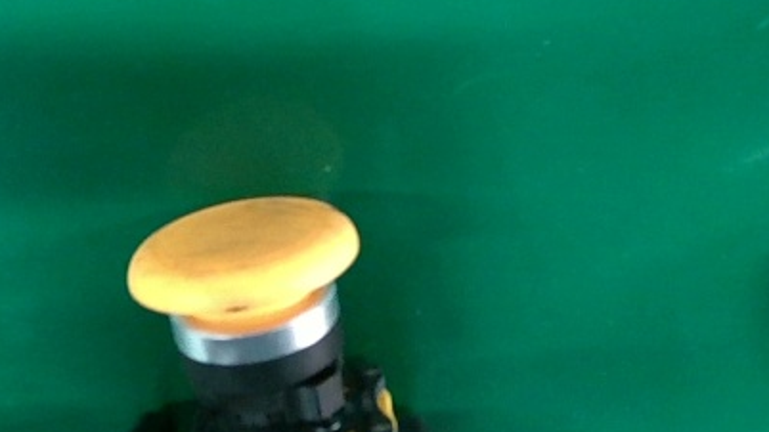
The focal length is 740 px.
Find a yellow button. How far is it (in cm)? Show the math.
Position in the image: (240, 266)
Edges: (132, 294), (358, 237)
Span in pixels = sqrt((358 - 132)^2 + (294 - 237)^2) = 233 px
Physical span ≈ 3.9 cm
Depth = focal length * physical span / span in pixels = 740 * 3.9 / 233 = 12.4 cm
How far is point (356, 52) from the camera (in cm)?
13.0
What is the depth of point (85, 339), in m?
0.142
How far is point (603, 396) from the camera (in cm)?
15.3
